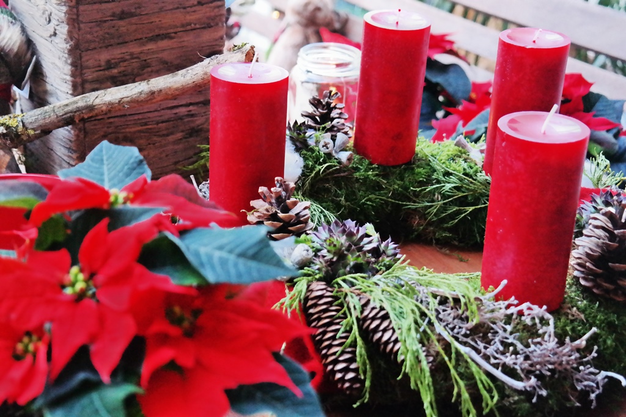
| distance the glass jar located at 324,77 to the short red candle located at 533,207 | 37.8 cm |
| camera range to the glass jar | 91.5 cm |
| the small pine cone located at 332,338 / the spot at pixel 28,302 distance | 20.1 cm |
